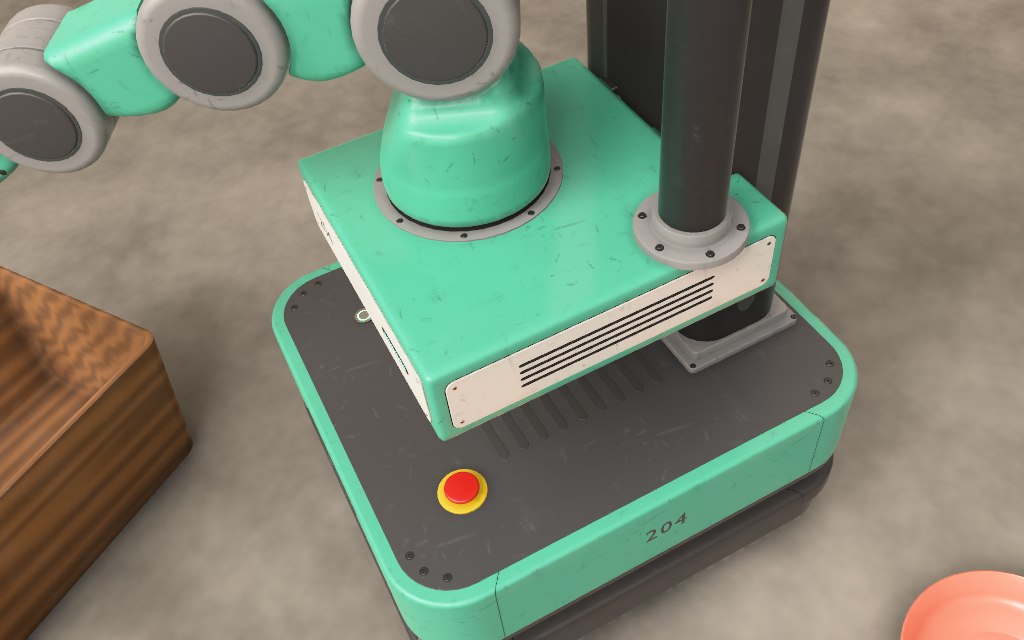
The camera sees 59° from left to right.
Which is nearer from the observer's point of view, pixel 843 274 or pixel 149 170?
pixel 843 274

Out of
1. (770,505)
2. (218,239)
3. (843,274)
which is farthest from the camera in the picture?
(218,239)

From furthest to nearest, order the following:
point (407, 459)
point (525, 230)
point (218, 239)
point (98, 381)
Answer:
1. point (218, 239)
2. point (98, 381)
3. point (407, 459)
4. point (525, 230)

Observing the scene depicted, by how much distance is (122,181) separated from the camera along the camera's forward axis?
1.628 metres

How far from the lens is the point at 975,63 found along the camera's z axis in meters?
1.639

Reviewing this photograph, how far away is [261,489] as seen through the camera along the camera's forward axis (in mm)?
1175

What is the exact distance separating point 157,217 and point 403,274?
3.309 feet

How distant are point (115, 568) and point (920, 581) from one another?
95.3 cm

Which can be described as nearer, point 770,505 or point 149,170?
point 770,505

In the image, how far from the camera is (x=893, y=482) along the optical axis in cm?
110.3

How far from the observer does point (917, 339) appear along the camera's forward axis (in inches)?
48.91

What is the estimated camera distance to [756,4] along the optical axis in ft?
2.110

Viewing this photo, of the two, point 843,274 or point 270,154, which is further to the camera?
point 270,154

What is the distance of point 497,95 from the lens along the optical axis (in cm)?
65.5

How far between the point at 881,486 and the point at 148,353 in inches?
35.09

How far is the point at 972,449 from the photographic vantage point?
1.123 meters

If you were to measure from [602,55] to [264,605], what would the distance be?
0.729m

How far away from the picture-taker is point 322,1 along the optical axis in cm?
60.5

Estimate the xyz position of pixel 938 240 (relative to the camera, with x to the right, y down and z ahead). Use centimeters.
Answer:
(64.0, -11.9, 136.0)

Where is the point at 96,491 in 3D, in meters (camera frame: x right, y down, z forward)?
(-0.492, 0.203, 1.074)

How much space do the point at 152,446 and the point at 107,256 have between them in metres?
0.496

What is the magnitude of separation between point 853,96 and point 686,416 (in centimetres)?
97.2

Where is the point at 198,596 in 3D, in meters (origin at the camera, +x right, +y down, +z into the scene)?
(-0.375, 0.330, 1.083)
